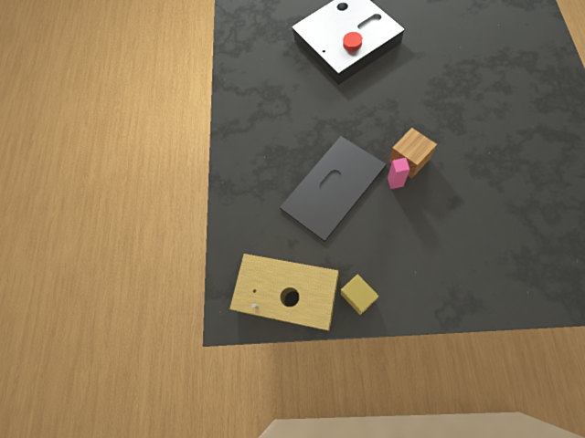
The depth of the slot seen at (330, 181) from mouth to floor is 4 millimeters.
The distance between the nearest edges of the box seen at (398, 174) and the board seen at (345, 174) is 17 millimeters.
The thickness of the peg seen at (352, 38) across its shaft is 40 millimeters.
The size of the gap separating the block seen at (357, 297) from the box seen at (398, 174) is 182 millimeters.
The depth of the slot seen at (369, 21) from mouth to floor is 9 millimeters.
